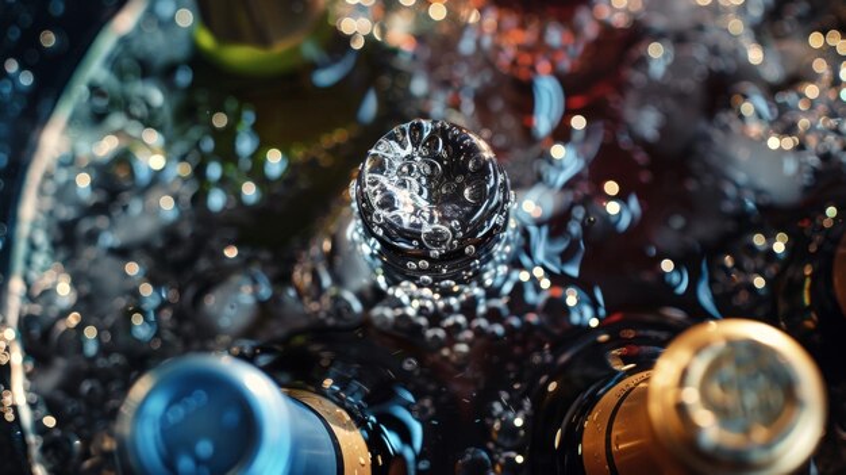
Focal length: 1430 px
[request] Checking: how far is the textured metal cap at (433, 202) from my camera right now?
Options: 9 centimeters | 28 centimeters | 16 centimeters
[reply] 28 centimeters
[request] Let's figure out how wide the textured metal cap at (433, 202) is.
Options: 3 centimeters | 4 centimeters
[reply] 3 centimeters
